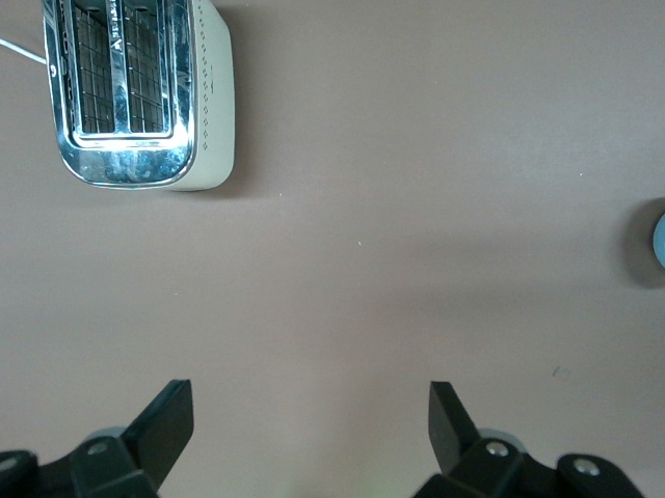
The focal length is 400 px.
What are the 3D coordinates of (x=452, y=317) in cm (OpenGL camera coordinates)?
(18.0, -10.0, -62.1)

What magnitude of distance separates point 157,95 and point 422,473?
68.2 centimetres

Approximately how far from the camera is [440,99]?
57.8 centimetres

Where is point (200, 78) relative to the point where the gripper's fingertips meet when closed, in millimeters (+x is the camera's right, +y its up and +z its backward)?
(-136, 252, -268)

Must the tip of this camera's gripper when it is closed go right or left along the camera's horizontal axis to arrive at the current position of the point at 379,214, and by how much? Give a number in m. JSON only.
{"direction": "right", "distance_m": 0.076}

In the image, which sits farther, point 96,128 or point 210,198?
point 210,198

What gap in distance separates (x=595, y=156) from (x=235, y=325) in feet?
1.959

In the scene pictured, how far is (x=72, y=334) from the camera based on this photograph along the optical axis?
2.084 ft

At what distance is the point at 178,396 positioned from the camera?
0.456 feet

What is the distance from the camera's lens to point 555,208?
596 mm

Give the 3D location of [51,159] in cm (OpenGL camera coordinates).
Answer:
(-42.7, 14.2, -59.9)

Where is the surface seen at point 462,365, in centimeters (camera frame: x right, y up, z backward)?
(20.0, -17.7, -63.1)

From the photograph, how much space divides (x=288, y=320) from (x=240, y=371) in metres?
0.116

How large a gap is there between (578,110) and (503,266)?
24.8 cm

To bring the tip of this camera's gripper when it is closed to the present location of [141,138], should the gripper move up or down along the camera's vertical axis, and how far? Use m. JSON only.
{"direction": "up", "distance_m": 0.185}

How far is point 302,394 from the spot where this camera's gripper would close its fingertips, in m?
0.507

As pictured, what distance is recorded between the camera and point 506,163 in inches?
23.18

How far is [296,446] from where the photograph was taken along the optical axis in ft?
2.146

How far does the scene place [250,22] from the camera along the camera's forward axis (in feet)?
1.865

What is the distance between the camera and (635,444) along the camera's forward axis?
645mm

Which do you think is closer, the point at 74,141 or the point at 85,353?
the point at 74,141

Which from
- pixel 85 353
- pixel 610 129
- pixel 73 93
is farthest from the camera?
pixel 85 353

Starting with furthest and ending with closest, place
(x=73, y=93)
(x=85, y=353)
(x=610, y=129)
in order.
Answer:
(x=85, y=353)
(x=610, y=129)
(x=73, y=93)

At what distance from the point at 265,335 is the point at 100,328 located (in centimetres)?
26.3

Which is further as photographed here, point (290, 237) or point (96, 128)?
point (290, 237)

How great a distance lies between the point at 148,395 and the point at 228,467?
177 mm

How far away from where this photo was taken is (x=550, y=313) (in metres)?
0.618
